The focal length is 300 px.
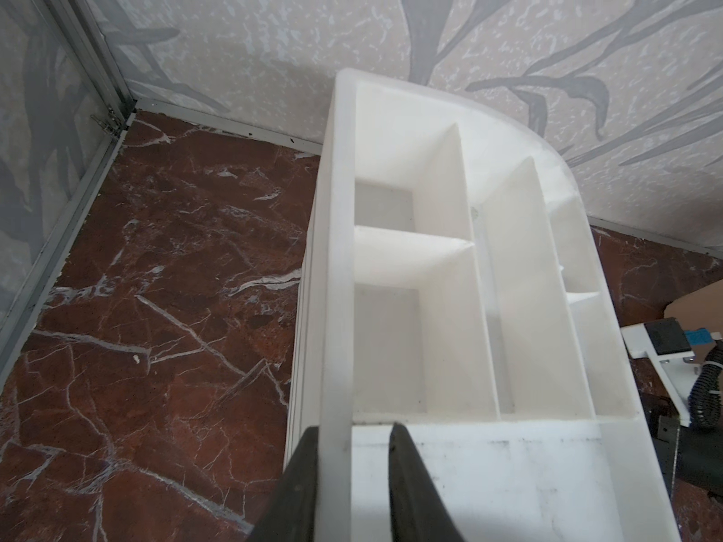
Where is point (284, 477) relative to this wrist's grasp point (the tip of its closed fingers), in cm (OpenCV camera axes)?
(-1.7, -0.3, -2.2)

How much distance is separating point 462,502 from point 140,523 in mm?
287

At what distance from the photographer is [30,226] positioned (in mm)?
339

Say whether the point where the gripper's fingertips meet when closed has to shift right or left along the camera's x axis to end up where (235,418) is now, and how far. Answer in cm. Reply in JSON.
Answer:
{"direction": "left", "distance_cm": 12.6}

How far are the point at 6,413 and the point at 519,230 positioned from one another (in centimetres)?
44.3

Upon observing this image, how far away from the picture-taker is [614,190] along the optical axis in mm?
515

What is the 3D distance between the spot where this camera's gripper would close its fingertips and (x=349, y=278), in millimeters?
48

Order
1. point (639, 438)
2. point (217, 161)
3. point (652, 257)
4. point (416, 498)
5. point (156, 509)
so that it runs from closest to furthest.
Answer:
point (416, 498), point (639, 438), point (156, 509), point (217, 161), point (652, 257)

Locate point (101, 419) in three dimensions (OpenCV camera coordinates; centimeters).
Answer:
(-24.2, 13.0, 27.9)

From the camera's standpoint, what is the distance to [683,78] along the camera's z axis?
35.3 centimetres

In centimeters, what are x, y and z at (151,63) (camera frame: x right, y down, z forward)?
(-26.7, -24.7, 37.9)

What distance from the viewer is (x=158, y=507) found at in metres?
0.269

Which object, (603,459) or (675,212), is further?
(675,212)

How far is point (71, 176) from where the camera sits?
0.381 meters

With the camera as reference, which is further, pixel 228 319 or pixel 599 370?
pixel 228 319

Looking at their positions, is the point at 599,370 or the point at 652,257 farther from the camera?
the point at 652,257

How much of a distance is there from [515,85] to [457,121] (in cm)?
28.4

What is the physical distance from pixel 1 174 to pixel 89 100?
0.146 m

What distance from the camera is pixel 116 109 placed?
0.401 m

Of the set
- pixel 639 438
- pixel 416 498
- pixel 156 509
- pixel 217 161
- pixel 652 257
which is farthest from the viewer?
pixel 652 257

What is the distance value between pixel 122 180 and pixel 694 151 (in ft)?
2.505

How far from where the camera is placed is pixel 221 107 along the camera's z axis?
1.411 feet

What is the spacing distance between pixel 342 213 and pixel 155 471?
0.314 meters

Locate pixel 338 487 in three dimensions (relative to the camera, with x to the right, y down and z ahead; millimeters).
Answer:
(-6, 51, 77)

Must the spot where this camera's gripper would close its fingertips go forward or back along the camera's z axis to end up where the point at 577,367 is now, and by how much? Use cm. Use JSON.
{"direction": "forward", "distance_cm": 5.9}

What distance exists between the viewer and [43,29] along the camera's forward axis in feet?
1.020

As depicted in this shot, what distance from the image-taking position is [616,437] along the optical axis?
0.538 ft
